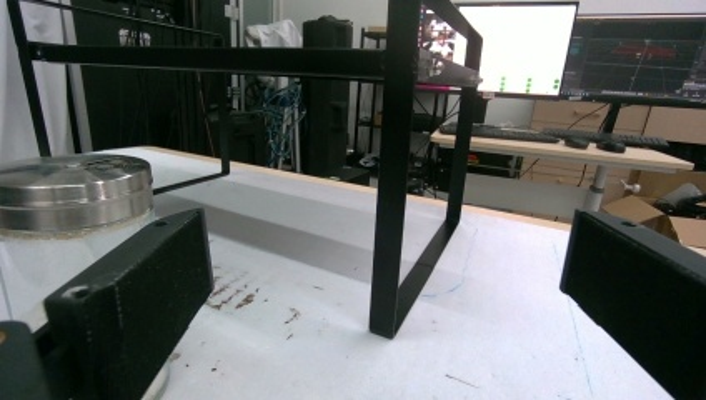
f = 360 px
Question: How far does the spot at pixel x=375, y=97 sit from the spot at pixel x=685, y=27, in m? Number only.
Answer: 2.34

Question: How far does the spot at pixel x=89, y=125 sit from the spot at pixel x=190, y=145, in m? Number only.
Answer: 0.61

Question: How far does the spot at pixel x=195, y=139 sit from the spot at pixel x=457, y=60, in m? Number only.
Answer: 1.14

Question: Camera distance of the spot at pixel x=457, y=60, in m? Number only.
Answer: 1.52

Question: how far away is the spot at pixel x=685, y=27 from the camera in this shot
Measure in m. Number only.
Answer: 1.32

